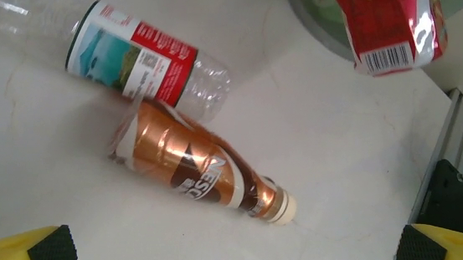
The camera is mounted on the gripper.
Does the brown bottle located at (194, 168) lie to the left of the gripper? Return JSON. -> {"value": true}
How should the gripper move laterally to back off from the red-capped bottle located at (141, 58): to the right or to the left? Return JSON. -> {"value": "right"}
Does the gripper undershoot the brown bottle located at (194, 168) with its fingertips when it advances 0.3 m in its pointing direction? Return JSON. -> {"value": false}
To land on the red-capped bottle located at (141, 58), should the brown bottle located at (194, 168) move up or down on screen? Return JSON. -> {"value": "up"}
